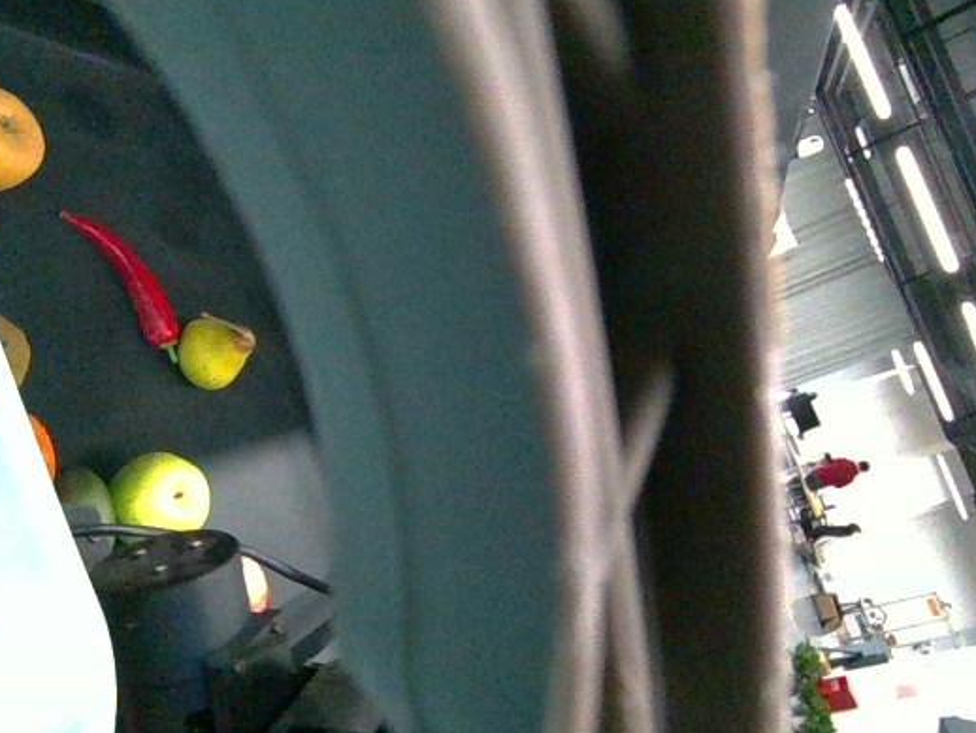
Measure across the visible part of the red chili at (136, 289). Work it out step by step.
Physical size ≈ 13.9 cm
Edge pixels: (85, 215), (172, 341)
Apparent size = √((172 − 85)² + (341 − 215)²) = 153 px
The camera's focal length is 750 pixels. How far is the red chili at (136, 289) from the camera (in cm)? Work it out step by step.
Distance = focal length × physical size ÷ apparent size = 750 × 13.9 ÷ 153 = 68.1 cm
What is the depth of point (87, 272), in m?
0.688
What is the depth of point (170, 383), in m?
0.727
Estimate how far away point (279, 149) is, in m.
0.060
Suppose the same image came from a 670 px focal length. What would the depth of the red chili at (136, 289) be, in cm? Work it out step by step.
Distance = focal length × physical size ÷ apparent size = 670 × 13.9 ÷ 153 = 60.9 cm
